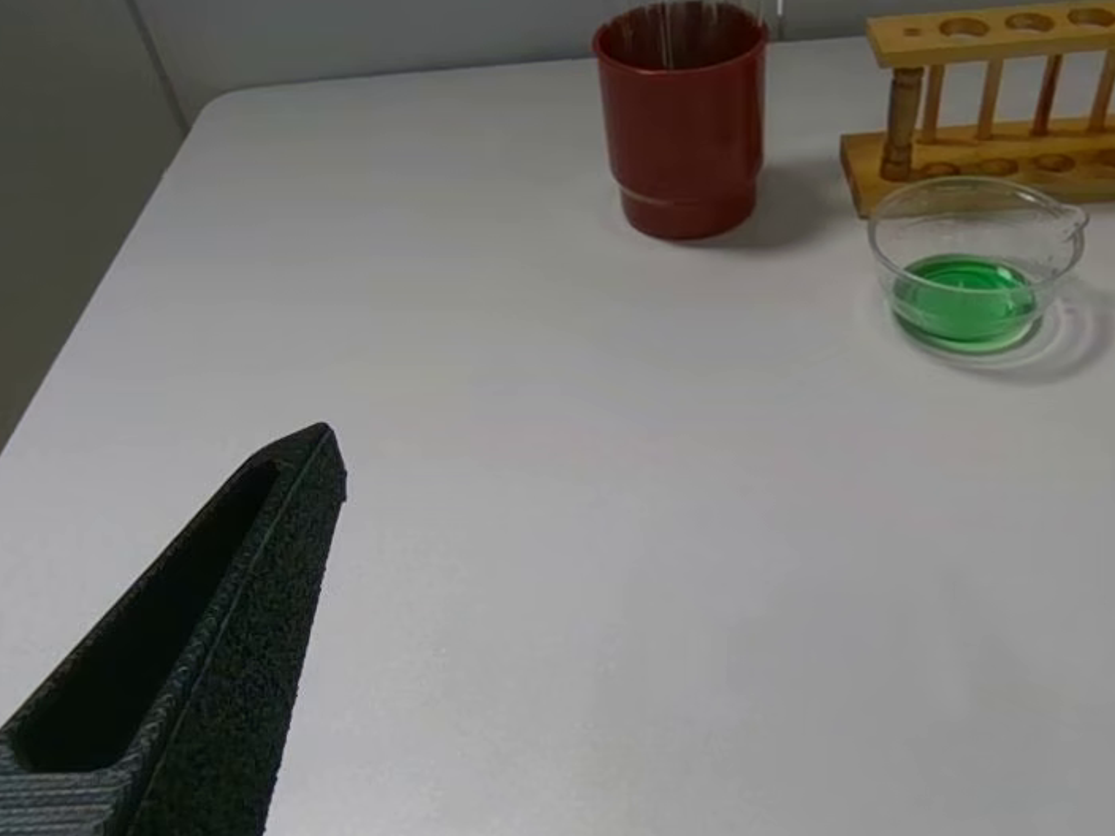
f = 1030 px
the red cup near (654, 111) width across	7.3 cm.
